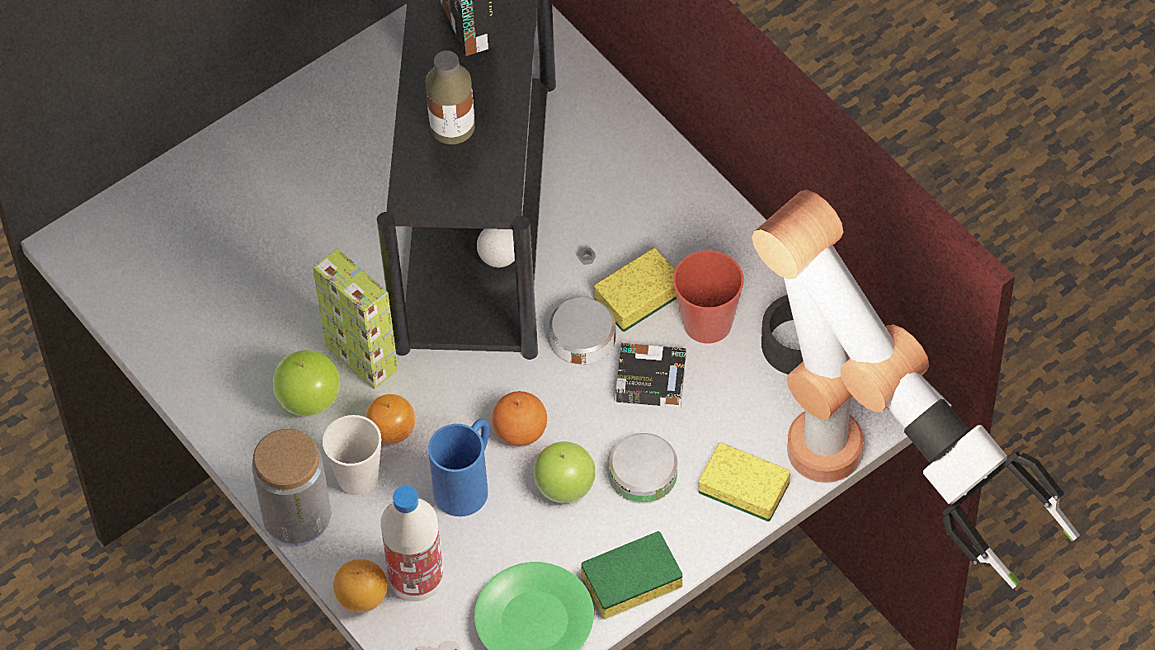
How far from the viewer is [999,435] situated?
16.759 feet

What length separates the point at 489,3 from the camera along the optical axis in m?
4.063

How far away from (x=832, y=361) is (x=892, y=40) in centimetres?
168.0

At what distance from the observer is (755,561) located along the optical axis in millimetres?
5000

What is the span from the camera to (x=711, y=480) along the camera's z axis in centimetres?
409.7

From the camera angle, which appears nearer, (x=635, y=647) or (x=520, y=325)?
(x=520, y=325)

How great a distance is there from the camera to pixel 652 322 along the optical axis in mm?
4262

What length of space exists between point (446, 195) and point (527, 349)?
28.9 cm

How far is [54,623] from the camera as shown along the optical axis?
4972 mm

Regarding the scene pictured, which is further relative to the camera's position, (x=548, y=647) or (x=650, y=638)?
(x=650, y=638)

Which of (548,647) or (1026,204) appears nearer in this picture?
(548,647)

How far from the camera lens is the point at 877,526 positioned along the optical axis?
4.766 m

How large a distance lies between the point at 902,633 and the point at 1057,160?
915 millimetres

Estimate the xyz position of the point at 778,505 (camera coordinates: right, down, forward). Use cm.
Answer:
(25.0, 22.4, 411.1)

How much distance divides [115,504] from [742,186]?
3.731 feet

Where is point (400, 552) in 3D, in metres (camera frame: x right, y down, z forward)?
(-0.211, 0.271, 3.949)

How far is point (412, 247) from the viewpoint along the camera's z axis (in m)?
4.316
